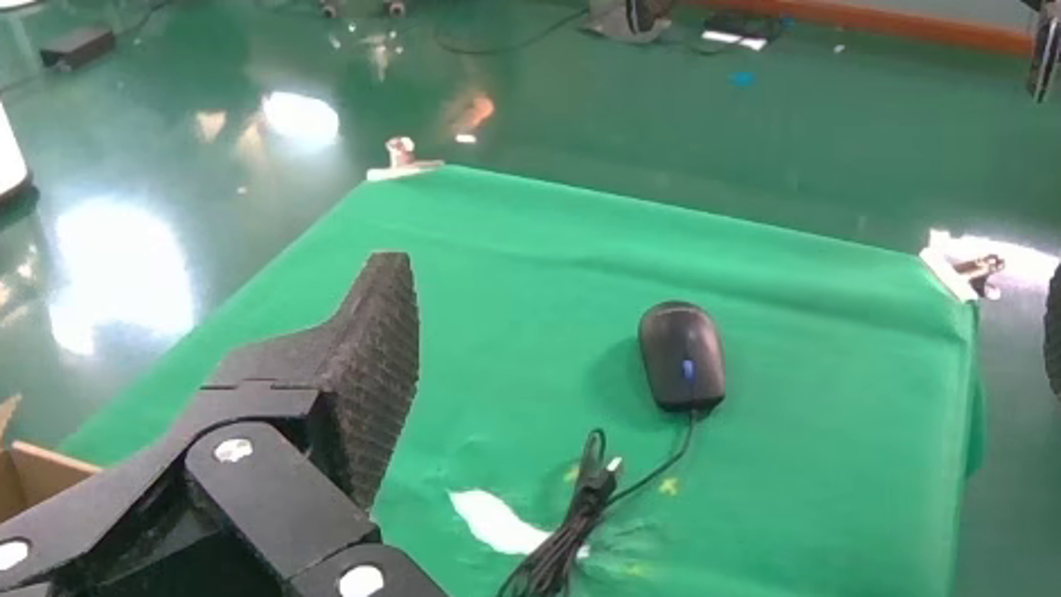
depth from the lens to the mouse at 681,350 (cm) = 72.8
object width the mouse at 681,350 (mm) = 59
